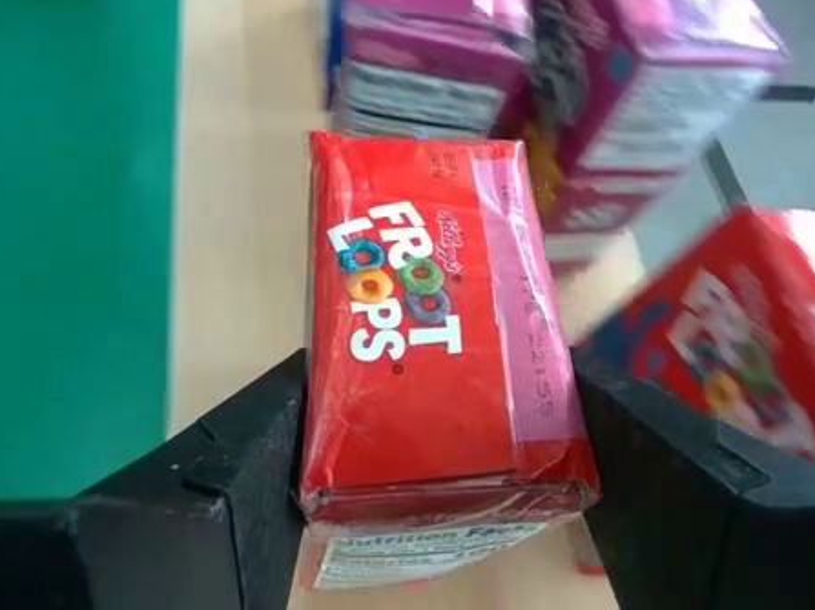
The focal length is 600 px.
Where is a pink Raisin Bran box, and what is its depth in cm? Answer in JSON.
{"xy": [438, 20], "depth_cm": 13.0}
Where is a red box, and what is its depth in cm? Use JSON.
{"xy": [806, 328], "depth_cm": 11.0}
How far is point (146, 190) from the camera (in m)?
0.404
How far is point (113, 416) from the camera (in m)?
0.334
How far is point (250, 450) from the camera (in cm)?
6.8
